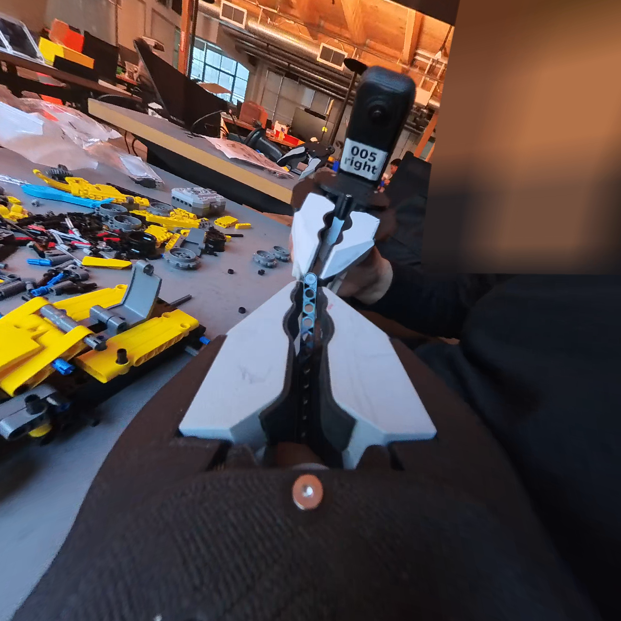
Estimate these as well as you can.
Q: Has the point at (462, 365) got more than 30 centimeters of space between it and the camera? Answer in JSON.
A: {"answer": false}
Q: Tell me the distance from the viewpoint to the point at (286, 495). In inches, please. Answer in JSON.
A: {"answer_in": 1.9}
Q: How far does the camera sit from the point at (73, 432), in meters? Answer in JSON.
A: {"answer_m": 0.144}
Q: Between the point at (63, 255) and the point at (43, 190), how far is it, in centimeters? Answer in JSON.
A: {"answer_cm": 17.3}
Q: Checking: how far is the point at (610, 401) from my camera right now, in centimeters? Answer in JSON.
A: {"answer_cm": 14.0}
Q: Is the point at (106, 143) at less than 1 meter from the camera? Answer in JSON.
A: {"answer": true}
